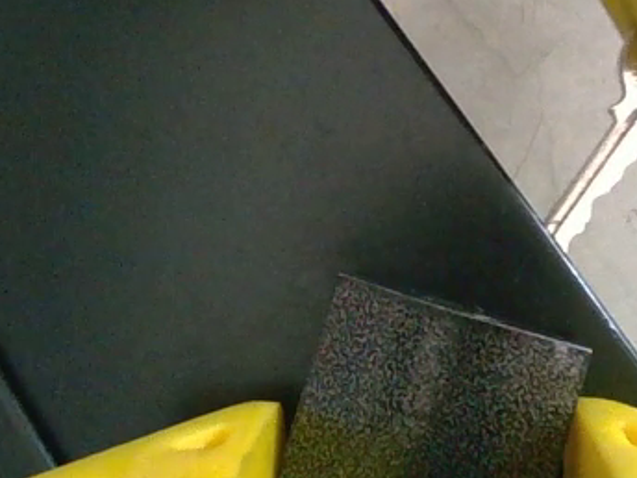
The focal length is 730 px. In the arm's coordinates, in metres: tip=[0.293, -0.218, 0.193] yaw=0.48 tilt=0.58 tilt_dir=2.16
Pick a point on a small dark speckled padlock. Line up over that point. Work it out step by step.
Small dark speckled padlock: pixel (434, 419)
Spot straight below the gripper: (425, 440)
Offset right in the picture: about 0.002 m
Offset up in the picture: about 0.004 m
Picture right, in the arm's axes = (cos(yaw), sin(yaw)) = (cos(0.48), sin(0.48)) = (0.887, 0.462)
Picture up, in the arm's axes = (-sin(yaw), cos(yaw)) = (-0.462, 0.887)
Move = offset right * picture right + offset up * picture up = 0.002 * (0.887, 0.462) + 0.004 * (-0.462, 0.887) = (0.000, 0.004) m
New position = tip + move = (0.293, -0.218) + (0.000, 0.004) = (0.293, -0.214) m
Distance to move = sqrt(0.000^2 + 0.004^2) = 0.004 m
Lined up before moving (within 0.02 m)? 0.004 < 0.02, so yes
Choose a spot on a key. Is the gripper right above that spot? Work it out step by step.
Key: pixel (615, 154)
Spot straight below the gripper: (425, 440)
Offset right in the picture: about 0.027 m
Offset up in the picture: about 0.038 m
Picture right, in the arm's axes = (cos(yaw), sin(yaw)) = (cos(0.48), sin(0.48)) = (0.887, 0.462)
Picture up, in the arm's axes = (-sin(yaw), cos(yaw)) = (-0.462, 0.887)
Move = offset right * picture right + offset up * picture up = 0.027 * (0.887, 0.462) + 0.038 * (-0.462, 0.887) = (0.006, 0.046) m
New position = tip + move = (0.293, -0.218) + (0.006, 0.046) = (0.299, -0.172) m
Distance to move = sqrt(0.006^2 + 0.046^2) = 0.046 m
Lined up (within 0.02 m)? 0.046 >= 0.02, so no
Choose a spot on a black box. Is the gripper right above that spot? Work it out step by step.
Black box: pixel (115, 126)
Spot straight below the gripper: (425, 440)
Offset right in the picture: about -0.042 m
Offset up in the picture: about 0.041 m
Picture right, in the arm's axes = (cos(yaw), sin(yaw)) = (cos(0.48), sin(0.48)) = (0.887, 0.462)
Picture up, in the arm's axes = (-sin(yaw), cos(yaw)) = (-0.462, 0.887)
Move = offset right * picture right + offset up * picture up = -0.042 * (0.887, 0.462) + 0.041 * (-0.462, 0.887) = (-0.056, 0.017) m
New position = tip + move = (0.293, -0.218) + (-0.056, 0.017) = (0.237, -0.201) m
Distance to move = sqrt((-0.056)^2 + 0.017^2) = 0.059 m
Lined up (within 0.02 m)? 0.059 >= 0.02, so no
